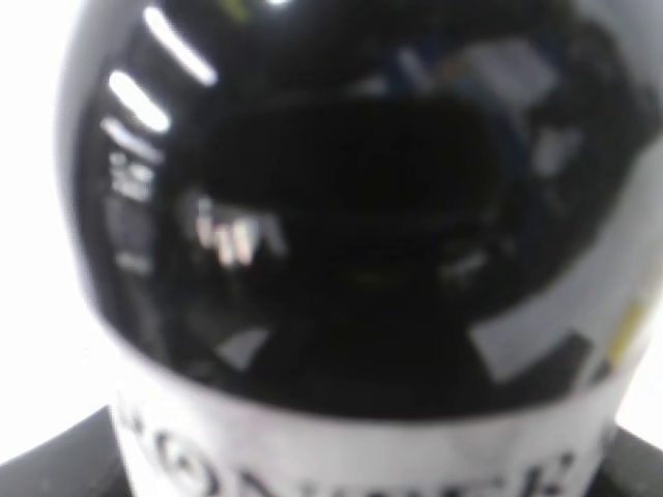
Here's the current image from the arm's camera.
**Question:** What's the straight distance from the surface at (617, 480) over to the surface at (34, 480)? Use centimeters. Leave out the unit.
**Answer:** 7.3

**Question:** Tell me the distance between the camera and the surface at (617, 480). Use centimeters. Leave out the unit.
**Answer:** 6.4

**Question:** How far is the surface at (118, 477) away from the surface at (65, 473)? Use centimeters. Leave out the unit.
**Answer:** 0.8

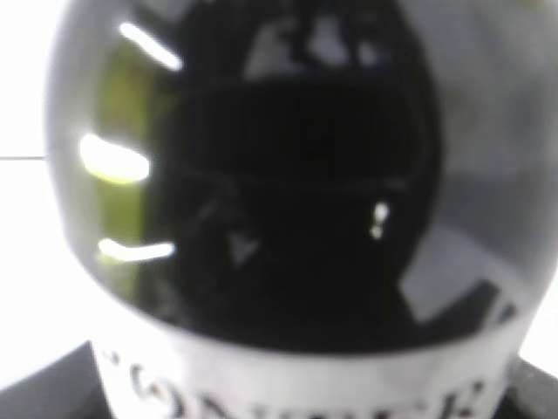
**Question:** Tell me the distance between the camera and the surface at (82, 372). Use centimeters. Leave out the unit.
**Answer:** 7.5

